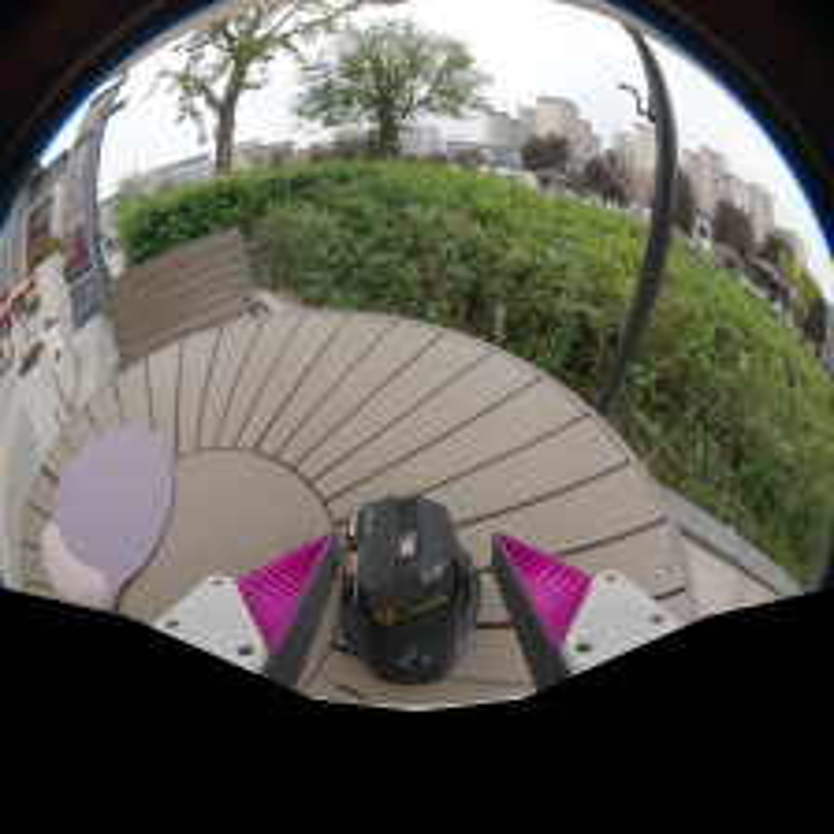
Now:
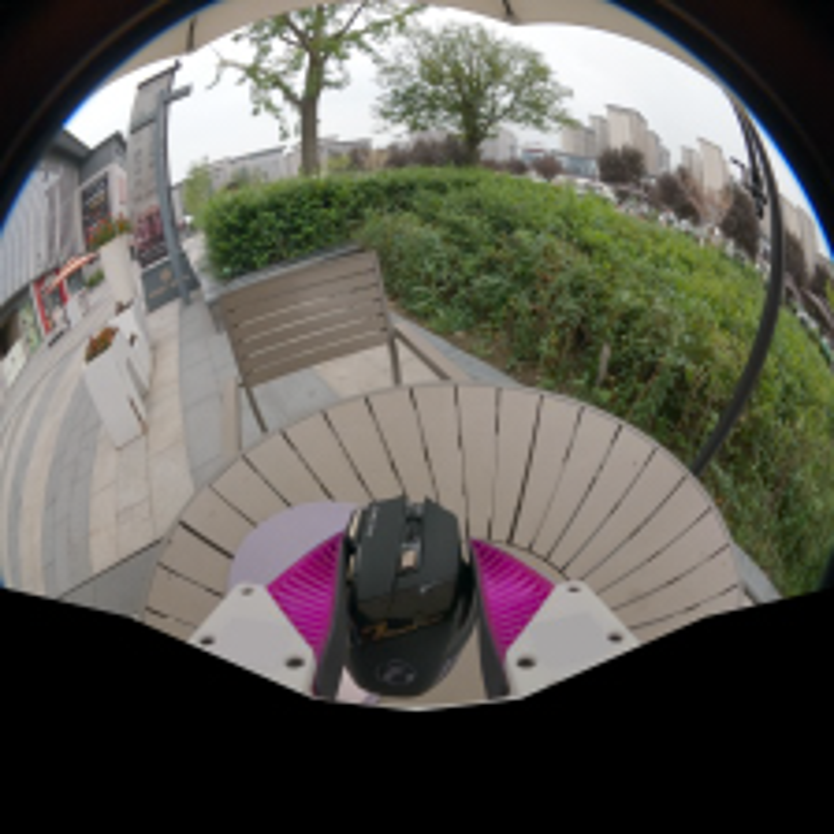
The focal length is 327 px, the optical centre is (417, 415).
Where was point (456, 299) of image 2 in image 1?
[350, 281]
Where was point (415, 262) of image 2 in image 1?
[309, 248]
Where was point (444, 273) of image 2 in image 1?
[338, 256]
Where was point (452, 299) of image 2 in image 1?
[347, 282]
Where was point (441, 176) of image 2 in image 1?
[347, 168]
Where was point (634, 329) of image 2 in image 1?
[529, 286]
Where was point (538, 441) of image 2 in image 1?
[328, 351]
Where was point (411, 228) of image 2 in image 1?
[307, 216]
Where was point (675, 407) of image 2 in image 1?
[584, 361]
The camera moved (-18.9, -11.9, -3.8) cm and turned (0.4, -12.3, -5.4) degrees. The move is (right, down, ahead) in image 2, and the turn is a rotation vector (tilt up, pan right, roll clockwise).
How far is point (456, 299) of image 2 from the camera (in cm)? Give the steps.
In image 1: (350, 281)
Lens distortion: too large to triangulate
Estimated depth ≈ 210.9 cm
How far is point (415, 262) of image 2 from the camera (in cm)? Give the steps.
In image 1: (309, 248)
Lens distortion: too large to triangulate
Estimated depth ≈ 222.1 cm
